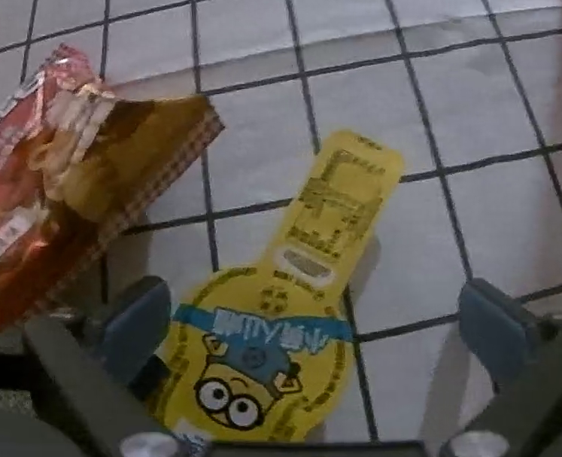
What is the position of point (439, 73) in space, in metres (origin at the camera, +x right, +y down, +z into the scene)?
(0.057, -0.055, 0.191)

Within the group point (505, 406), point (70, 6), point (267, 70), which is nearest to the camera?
point (505, 406)

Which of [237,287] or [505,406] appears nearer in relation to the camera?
[505,406]

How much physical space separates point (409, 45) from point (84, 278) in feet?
0.47

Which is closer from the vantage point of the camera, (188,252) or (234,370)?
(234,370)

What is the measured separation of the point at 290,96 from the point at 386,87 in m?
0.03

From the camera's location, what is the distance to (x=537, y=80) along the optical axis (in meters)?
0.19

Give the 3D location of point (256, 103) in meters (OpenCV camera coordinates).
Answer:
(-0.009, -0.044, 0.197)

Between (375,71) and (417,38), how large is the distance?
23 mm

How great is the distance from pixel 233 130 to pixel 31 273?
0.09 meters

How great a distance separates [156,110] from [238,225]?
4.9 centimetres

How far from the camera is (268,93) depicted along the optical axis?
19.7 cm

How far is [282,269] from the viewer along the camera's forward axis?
0.539 ft

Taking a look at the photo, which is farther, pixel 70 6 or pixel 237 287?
pixel 70 6

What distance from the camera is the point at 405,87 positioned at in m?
0.19

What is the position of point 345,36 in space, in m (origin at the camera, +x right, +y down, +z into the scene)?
(0.024, -0.072, 0.201)

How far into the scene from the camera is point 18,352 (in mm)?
81

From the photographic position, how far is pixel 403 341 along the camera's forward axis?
16.4 cm

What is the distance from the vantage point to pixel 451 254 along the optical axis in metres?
0.17

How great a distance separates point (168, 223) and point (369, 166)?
0.226ft

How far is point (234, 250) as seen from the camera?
0.18 meters

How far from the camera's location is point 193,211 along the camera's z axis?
186 millimetres

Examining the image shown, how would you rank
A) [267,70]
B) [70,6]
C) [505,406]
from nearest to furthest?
[505,406]
[267,70]
[70,6]
